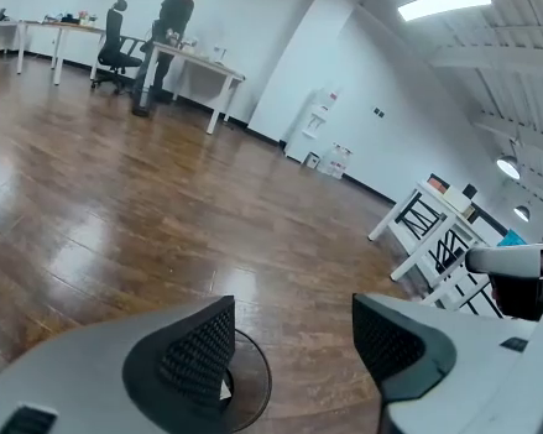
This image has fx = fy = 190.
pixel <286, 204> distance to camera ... 1.5 m
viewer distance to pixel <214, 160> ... 1.5 m
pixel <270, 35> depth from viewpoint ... 1.9 m
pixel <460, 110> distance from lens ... 2.2 m
